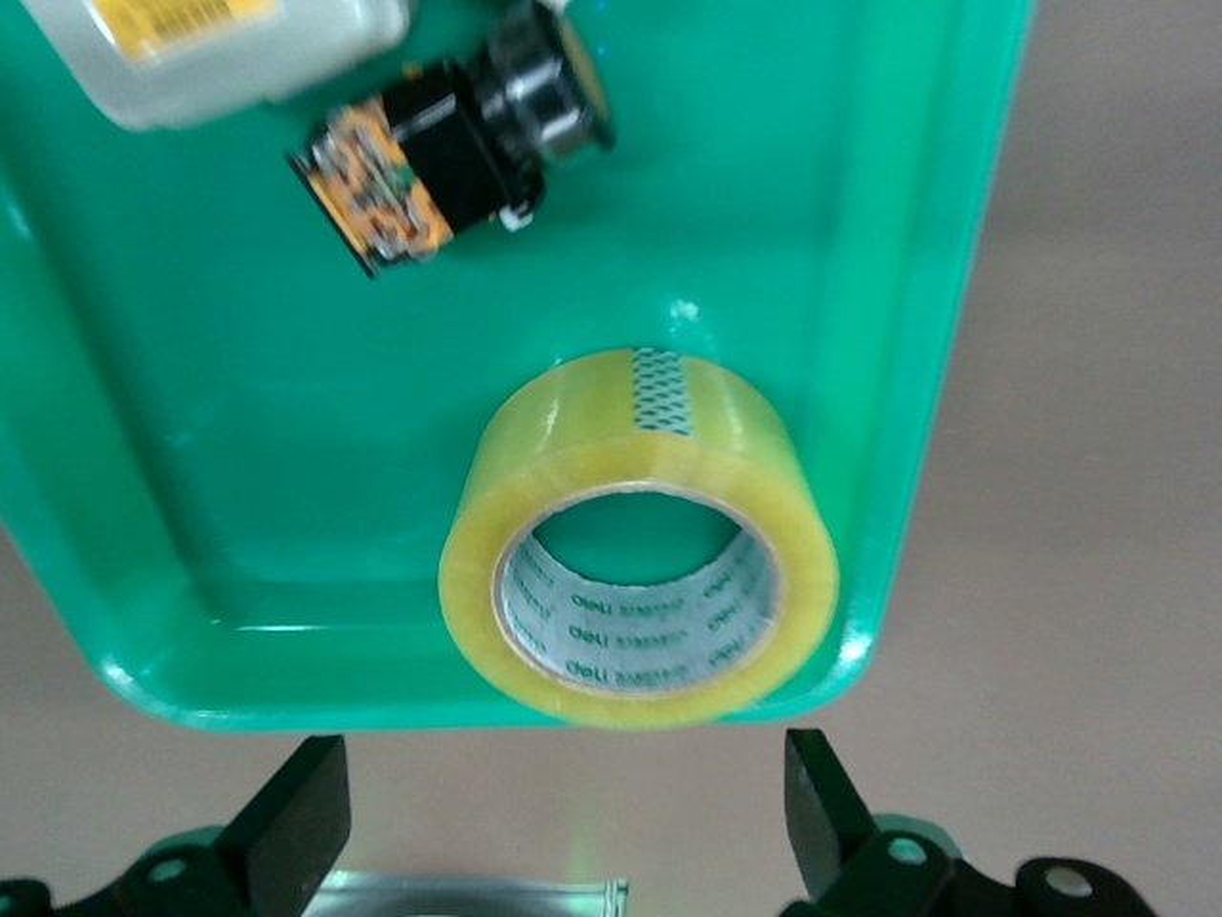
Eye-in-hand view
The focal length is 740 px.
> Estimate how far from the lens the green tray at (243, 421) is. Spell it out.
Nine inches.
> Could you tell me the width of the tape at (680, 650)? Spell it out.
Four inches.
